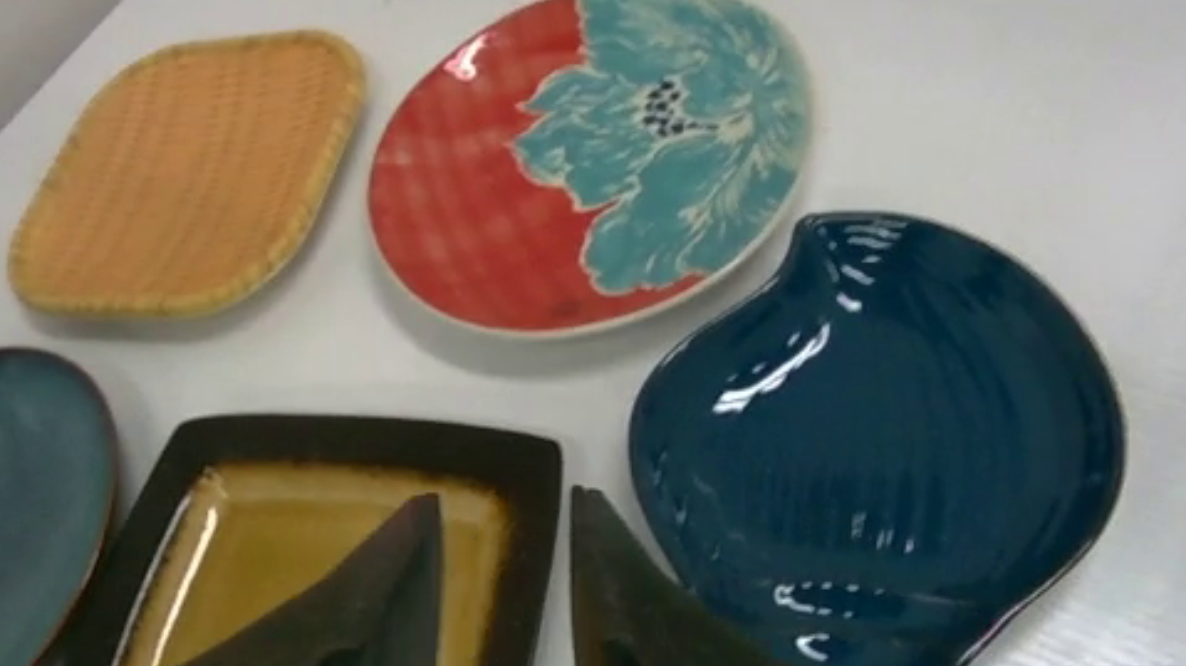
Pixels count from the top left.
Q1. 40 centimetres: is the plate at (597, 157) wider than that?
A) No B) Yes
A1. A

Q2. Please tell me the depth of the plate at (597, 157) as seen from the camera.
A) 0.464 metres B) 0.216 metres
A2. A

